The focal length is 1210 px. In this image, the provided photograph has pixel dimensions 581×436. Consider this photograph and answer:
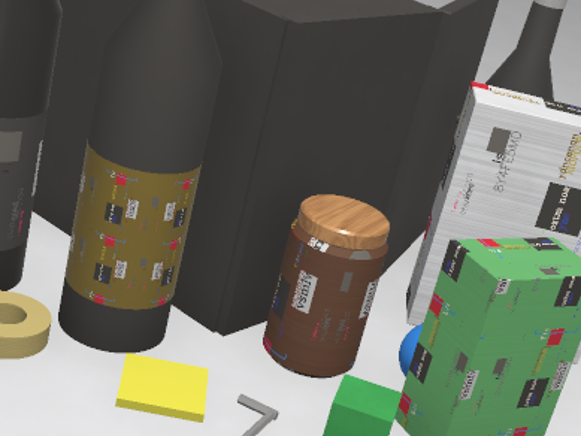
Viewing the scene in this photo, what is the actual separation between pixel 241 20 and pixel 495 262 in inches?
10.45

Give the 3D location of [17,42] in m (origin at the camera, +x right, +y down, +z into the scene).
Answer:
(-0.201, -0.129, 0.885)

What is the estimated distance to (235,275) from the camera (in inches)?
38.53

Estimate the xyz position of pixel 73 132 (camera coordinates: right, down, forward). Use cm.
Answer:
(-19.3, -7.7, 107.3)

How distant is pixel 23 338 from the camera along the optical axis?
89.2cm

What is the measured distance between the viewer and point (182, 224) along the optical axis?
919 millimetres

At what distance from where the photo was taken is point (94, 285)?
3.007 ft

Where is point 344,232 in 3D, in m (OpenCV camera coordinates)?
(0.041, 0.011, 0.919)

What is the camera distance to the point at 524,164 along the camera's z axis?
40.58 inches

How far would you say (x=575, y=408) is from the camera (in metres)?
1.027

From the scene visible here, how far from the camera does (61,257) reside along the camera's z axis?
1061 mm

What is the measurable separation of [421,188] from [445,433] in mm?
365

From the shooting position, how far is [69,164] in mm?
1085

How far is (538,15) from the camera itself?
3.612ft
